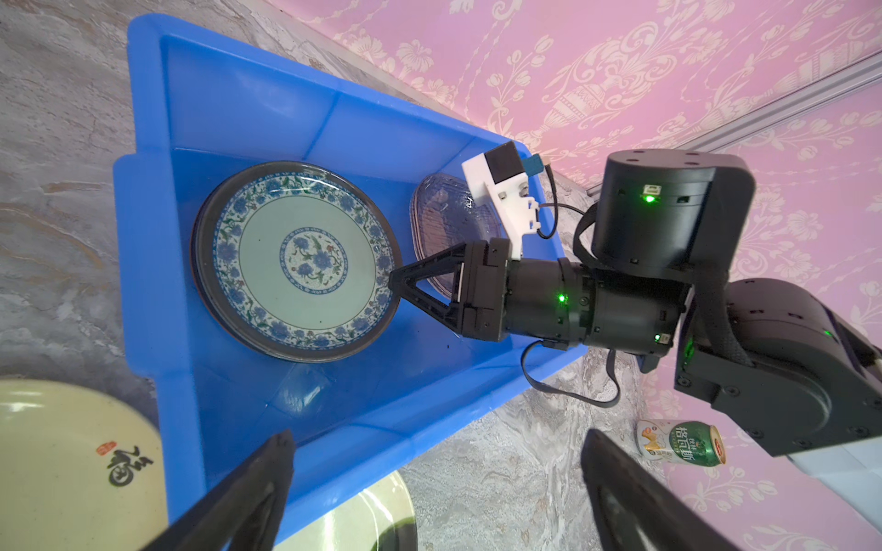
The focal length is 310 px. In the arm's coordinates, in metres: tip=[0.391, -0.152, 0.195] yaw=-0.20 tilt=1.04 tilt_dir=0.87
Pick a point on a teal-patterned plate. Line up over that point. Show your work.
Teal-patterned plate: at (295, 247)
Going straight down, the gripper lands at: (274, 426)
Offset right in the picture ≈ -0.012 m, after correcting for the viewing angle (in raw pixels, the point is right of the landing spot)
Offset up in the picture ≈ 0.120 m
Picture right, in the arm's axes = (cos(yaw), sin(yaw)) = (cos(-0.20), sin(-0.20)) = (0.980, -0.199)
Picture up, in the arm's axes = (-sin(yaw), cos(yaw)) = (0.199, 0.980)
Move = offset right · picture right + offset up · picture up = -0.012 · (0.980, -0.199) + 0.120 · (0.199, 0.980) = (0.012, 0.120) m
New position = tip + move = (0.391, -0.152) + (0.012, 0.120) = (0.403, -0.032) m
Distance to move = √(0.012² + 0.120²) = 0.121 m
Already lined up (within 0.02 m)? 0.121 ≥ 0.02, so no
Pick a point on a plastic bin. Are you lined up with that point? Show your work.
Plastic bin: at (234, 108)
Going straight down, the gripper lands at: (274, 426)
Offset right in the picture ≈ -0.073 m
Offset up in the picture ≈ 0.184 m
Picture right, in the arm's axes = (cos(yaw), sin(yaw)) = (cos(-0.20), sin(-0.20)) = (0.980, -0.199)
Picture up, in the arm's axes = (-sin(yaw), cos(yaw)) = (0.199, 0.980)
Move = offset right · picture right + offset up · picture up = -0.073 · (0.980, -0.199) + 0.184 · (0.199, 0.980) = (-0.035, 0.195) m
New position = tip + move = (0.391, -0.152) + (-0.035, 0.195) = (0.356, 0.043) m
Distance to move = √((-0.035)² + 0.195²) = 0.198 m
Lined up (within 0.02 m)? 0.198 ≥ 0.02, so no
